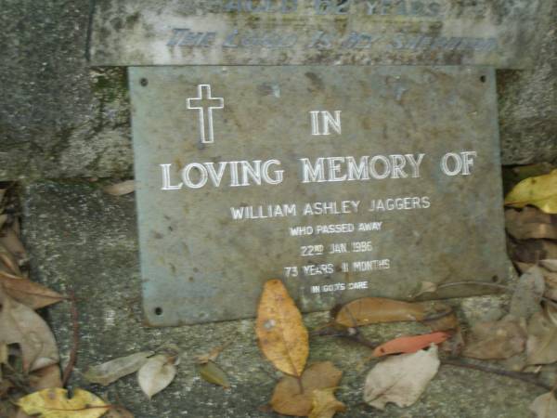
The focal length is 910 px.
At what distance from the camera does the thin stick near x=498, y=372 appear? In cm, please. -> roughly 62.8 centimetres
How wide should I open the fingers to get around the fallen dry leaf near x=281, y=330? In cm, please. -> roughly 3.1 centimetres
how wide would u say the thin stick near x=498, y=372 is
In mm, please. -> roughly 3 millimetres
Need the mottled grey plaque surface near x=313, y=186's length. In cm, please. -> roughly 24.6 centimetres
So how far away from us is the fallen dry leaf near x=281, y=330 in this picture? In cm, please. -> roughly 60.1 centimetres
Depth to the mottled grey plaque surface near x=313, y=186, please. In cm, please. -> roughly 61.5 centimetres
